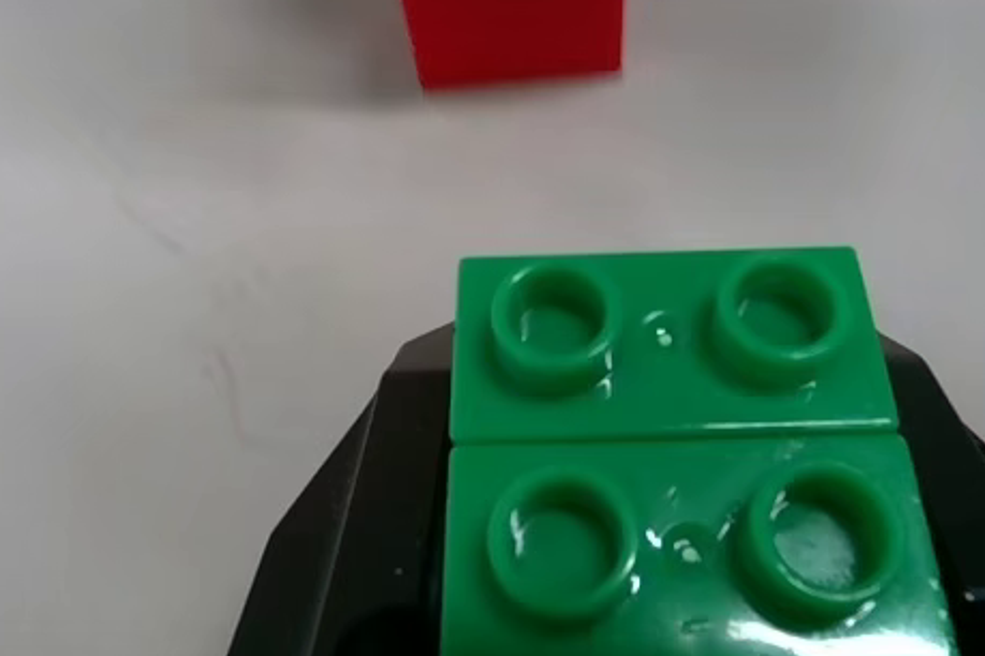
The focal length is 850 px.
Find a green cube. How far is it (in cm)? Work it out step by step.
Position in the image: (704, 341)
Edge pixels: (455, 352), (876, 339)
Apparent size = sqrt((876 - 455)**2 + (352 - 339)**2) = 421 px
Real size ~ 3.5 cm
Depth = focal length * real size / apparent size = 850 * 3.5 / 421 = 7.1 cm
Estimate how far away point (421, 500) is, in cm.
6.9
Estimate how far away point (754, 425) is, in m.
0.067
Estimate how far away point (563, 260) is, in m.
0.071
